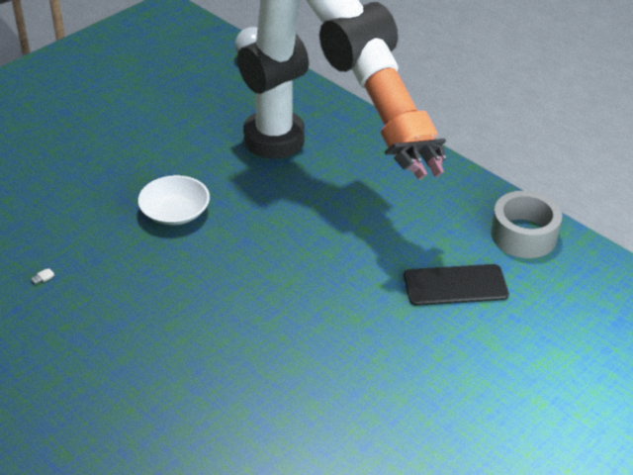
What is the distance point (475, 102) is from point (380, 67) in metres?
1.980

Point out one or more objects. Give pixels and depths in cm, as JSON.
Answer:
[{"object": "phone", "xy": [455, 284], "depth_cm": 162.0}, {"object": "bowl", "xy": [173, 200], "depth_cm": 175.6}]

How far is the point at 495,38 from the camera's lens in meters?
3.774

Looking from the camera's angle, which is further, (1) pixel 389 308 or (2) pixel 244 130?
(2) pixel 244 130

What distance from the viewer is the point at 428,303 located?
5.233 ft

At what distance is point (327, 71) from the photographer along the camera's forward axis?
142.06 inches

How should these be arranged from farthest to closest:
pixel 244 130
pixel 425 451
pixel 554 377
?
pixel 244 130 → pixel 554 377 → pixel 425 451

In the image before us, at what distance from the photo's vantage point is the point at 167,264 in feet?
5.424

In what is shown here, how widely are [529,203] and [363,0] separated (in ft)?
7.777

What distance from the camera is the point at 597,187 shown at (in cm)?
319.3

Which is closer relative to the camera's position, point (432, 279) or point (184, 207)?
point (432, 279)

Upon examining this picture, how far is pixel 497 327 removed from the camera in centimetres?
157.0

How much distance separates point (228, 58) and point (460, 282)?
0.704m

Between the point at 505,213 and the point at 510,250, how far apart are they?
71 millimetres

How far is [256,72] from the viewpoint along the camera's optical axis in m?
1.739

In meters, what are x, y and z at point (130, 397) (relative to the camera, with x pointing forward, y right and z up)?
(1.466, -0.249, -0.213)

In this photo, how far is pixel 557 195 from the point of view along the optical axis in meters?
3.164

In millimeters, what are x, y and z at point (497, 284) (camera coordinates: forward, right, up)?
(1621, 268, -69)
